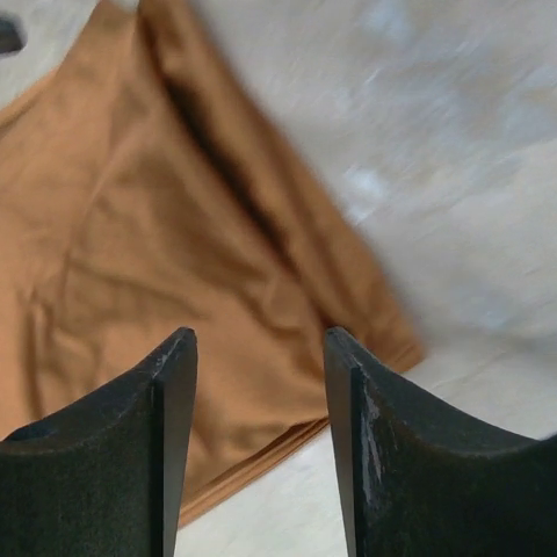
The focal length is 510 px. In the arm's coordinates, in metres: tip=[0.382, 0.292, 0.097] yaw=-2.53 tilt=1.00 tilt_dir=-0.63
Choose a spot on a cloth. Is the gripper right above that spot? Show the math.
Cloth: at (130, 219)
Spot straight below the gripper: (346, 324)
Gap right in the image ≈ -0.108 m
Gap up in the image ≈ 0.052 m
Image right, in the arm's axes = (cos(yaw), sin(yaw)) = (cos(-2.53), sin(-2.53)) = (-0.819, -0.574)
Image up, in the arm's axes = (-sin(yaw), cos(yaw)) = (0.574, -0.819)
Move = gap right · image right + gap up · image up = -0.108 · (-0.819, -0.574) + 0.052 · (0.574, -0.819) = (0.118, 0.019) m
Target = tip + move = (0.382, 0.292) + (0.118, 0.019) = (0.500, 0.311) m
Length of the move = √(0.118² + 0.019²) = 0.120 m
Lined up (within 0.02 m)? 0.120 ≥ 0.02, so no
